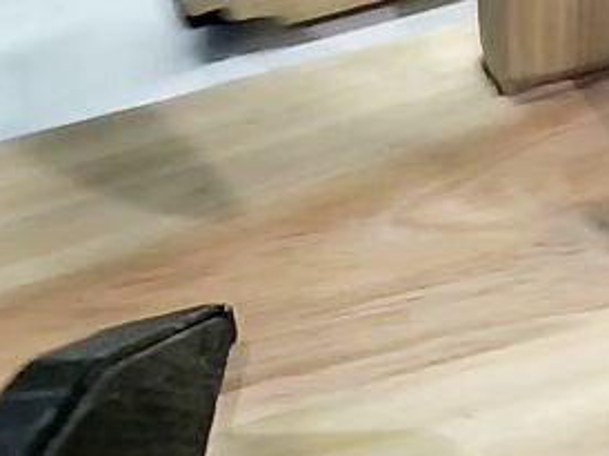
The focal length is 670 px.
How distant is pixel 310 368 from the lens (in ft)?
0.370

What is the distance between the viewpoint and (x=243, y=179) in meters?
0.148

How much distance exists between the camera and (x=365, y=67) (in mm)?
165

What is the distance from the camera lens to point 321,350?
114 millimetres

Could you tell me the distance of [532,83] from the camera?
0.482ft

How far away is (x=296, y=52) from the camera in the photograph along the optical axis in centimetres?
22.0

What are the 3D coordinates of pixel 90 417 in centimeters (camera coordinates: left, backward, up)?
(2.1, -7.0, -1.9)

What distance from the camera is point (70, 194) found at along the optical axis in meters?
0.156

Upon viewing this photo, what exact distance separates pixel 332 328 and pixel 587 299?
0.145 feet

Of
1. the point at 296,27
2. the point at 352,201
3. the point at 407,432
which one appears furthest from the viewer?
the point at 296,27

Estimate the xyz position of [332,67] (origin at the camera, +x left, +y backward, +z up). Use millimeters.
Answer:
(-7, -167, 38)

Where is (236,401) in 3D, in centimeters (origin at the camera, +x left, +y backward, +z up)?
(1.1, -11.2, -2.9)

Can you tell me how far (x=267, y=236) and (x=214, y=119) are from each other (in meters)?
0.041

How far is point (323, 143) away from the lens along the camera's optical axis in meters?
0.150

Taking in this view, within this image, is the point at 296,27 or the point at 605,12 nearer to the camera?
the point at 605,12

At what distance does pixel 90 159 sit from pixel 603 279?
114 mm

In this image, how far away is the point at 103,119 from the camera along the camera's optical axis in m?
0.172

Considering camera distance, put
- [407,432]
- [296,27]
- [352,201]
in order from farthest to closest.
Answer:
1. [296,27]
2. [352,201]
3. [407,432]

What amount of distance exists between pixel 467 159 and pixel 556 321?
43mm

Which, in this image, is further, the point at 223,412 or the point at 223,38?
the point at 223,38

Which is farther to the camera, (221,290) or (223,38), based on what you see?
(223,38)

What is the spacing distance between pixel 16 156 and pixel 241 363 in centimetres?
8.4

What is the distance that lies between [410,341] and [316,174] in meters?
0.047
